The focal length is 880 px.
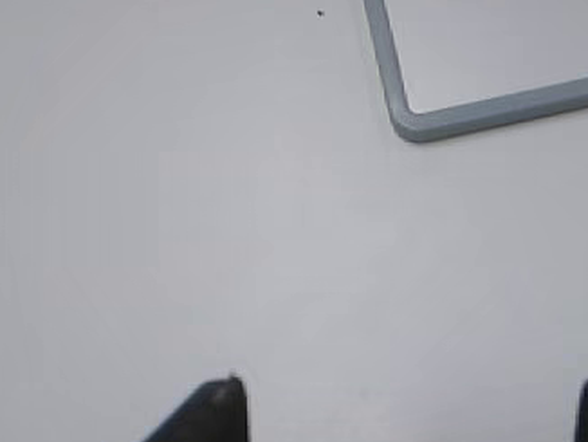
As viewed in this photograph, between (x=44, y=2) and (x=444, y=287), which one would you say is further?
(x=44, y=2)

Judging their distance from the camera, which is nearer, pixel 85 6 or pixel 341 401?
pixel 341 401

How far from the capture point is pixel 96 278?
346 millimetres

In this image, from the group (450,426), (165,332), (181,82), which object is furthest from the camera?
(181,82)

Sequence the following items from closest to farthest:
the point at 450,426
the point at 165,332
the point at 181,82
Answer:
the point at 450,426
the point at 165,332
the point at 181,82

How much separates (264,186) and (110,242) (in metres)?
0.062

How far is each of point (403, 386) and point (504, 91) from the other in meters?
0.117

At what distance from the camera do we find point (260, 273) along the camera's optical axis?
0.334m

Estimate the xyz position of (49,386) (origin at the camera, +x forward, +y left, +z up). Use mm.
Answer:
(338, 88, -60)

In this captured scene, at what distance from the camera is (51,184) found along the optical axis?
35.9 centimetres

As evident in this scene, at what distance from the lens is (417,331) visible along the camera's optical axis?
31.7 cm

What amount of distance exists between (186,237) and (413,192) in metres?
0.088

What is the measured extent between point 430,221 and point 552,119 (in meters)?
0.062

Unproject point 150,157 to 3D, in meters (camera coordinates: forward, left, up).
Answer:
(0.355, 0.055, 0.025)

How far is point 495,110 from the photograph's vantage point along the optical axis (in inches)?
12.91

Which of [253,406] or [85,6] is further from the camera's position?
[85,6]

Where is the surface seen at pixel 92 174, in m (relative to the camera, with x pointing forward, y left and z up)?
(0.357, 0.078, 0.018)

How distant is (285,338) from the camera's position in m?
0.325

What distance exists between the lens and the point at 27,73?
0.374 m

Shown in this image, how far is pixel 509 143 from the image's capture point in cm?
33.0

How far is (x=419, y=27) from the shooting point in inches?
13.55

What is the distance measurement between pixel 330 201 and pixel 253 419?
8.5 centimetres

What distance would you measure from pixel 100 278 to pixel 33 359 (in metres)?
0.037
